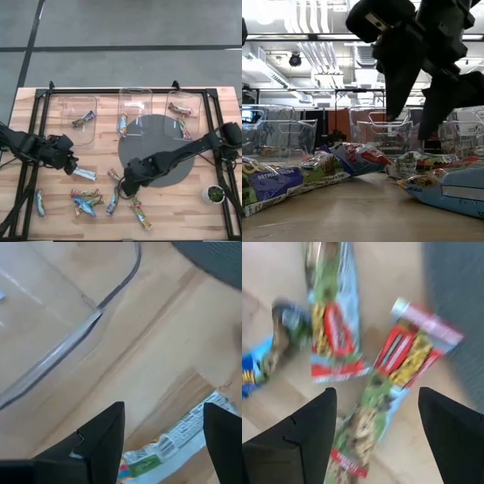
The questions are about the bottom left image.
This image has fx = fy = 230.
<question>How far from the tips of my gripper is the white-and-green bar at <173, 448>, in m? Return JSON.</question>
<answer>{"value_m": 0.095}</answer>
